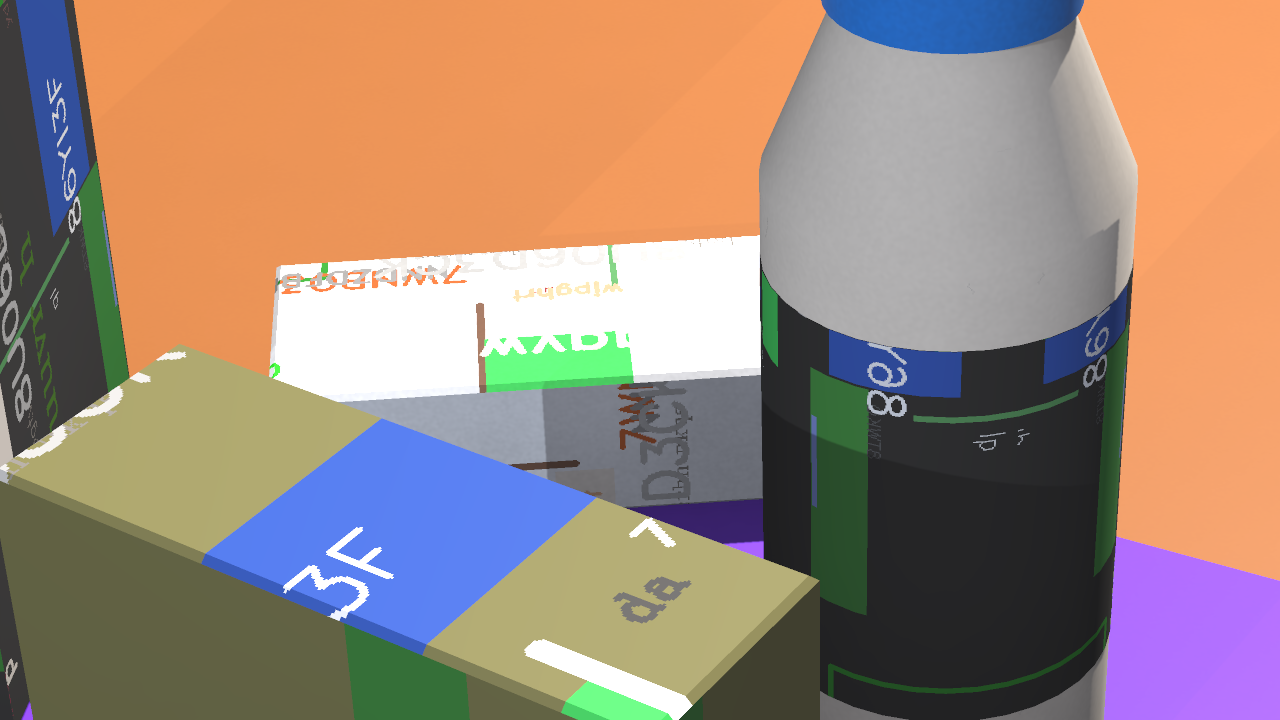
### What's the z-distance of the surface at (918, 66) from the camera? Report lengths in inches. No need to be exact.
13

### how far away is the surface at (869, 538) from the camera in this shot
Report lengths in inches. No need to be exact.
14

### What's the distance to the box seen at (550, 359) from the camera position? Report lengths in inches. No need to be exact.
17

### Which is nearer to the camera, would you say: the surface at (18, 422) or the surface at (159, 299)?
surface at (18, 422)

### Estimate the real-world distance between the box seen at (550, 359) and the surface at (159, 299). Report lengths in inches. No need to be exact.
4

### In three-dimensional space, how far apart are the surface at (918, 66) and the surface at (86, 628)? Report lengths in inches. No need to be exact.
4

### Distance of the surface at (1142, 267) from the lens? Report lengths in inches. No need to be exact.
19

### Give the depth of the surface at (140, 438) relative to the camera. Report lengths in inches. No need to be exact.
13

